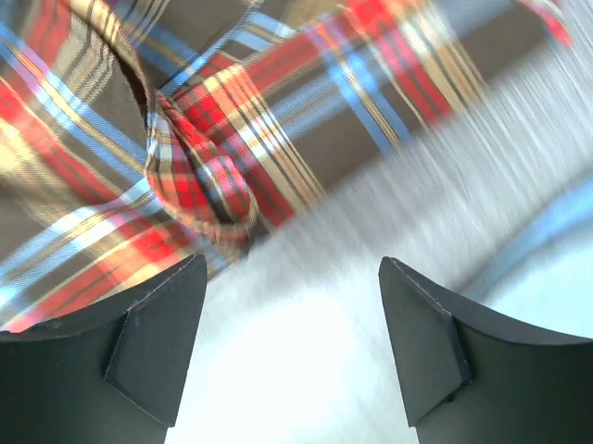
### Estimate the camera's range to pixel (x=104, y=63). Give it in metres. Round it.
0.20

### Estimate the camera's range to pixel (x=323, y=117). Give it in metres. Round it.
0.22

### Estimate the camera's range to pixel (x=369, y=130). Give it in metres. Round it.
0.22

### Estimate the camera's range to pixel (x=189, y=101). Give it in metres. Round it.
0.21

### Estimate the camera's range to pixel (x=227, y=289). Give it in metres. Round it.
0.25

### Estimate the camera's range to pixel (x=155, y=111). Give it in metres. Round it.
0.20

